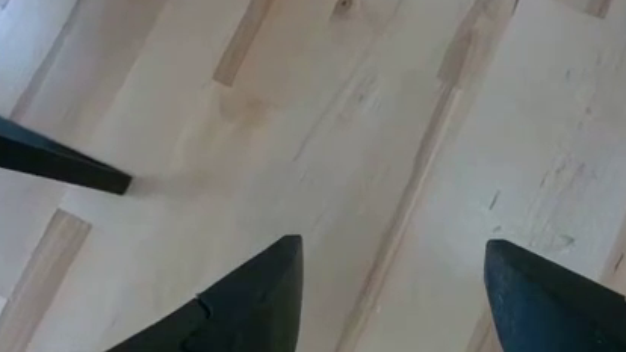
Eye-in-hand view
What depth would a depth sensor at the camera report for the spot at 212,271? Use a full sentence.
The camera is separated from the spot at 212,271 by 9.8 in.
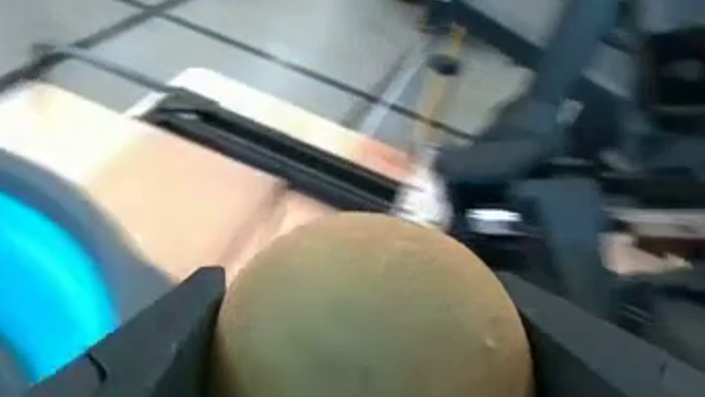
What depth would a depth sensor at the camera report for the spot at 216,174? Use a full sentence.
The camera is separated from the spot at 216,174 by 17.5 in.
